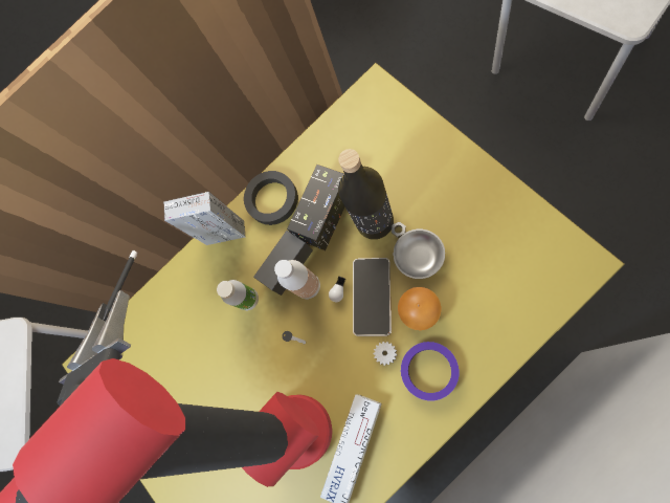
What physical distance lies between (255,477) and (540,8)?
77.84 inches

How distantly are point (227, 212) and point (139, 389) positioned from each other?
1.840 feet

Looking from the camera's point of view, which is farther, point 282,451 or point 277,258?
point 277,258

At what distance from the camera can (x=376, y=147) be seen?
3.491 ft

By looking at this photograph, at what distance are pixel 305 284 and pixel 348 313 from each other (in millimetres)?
122

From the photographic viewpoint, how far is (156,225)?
4.464 ft

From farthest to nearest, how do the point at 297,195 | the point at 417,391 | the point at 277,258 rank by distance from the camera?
the point at 297,195
the point at 277,258
the point at 417,391

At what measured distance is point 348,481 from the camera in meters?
0.882

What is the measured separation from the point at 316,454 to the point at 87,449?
0.552 metres

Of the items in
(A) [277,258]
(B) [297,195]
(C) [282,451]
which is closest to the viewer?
(C) [282,451]

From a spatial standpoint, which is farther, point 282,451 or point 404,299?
point 404,299

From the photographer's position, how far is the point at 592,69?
6.169 ft

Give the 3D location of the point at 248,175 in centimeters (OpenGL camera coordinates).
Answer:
(-25.2, 22.2, -150.1)

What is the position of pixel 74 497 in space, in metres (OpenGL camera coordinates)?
(-0.212, -0.200, -0.419)

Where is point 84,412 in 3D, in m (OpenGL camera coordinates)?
(-0.207, -0.133, -0.424)

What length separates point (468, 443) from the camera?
165.8 centimetres

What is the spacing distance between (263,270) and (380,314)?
0.780 ft

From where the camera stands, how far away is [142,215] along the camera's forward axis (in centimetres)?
129.1

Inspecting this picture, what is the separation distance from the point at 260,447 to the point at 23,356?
1.189 m

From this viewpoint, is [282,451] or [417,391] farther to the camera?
[417,391]

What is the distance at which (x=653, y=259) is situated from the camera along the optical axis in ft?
5.519

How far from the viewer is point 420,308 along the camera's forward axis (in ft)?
2.936

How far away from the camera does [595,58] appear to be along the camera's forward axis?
188.8 centimetres
